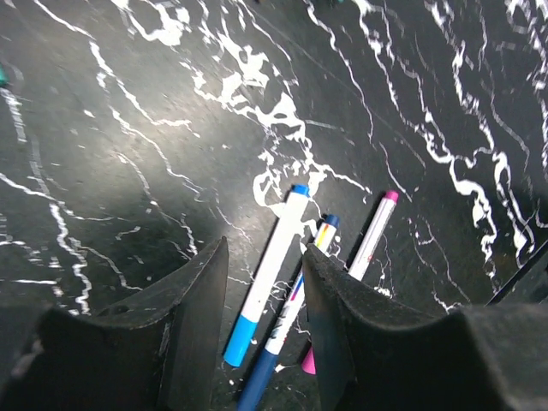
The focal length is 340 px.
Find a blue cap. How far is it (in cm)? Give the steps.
Location: (244, 330)
Edge pixels: (230, 365), (248, 320)
Size in pixels = sqrt((248 - 230)**2 + (365 - 320)**2) = 48 px
Physical size ~ 3.0 cm
Depth = focal length * physical size / size in pixels = 340 * 3.0 / 48 = 21.2 cm
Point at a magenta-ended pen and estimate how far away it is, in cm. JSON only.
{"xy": [387, 205], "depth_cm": 24.3}
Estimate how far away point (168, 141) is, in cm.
19.6
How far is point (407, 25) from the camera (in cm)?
25.0
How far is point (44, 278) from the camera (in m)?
0.178
